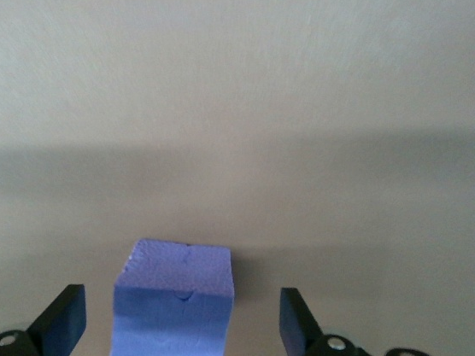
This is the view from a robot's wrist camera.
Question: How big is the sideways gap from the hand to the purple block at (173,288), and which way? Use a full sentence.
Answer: Measured sideways from the fingers, the position of the purple block at (173,288) is 0.4 cm to the left.

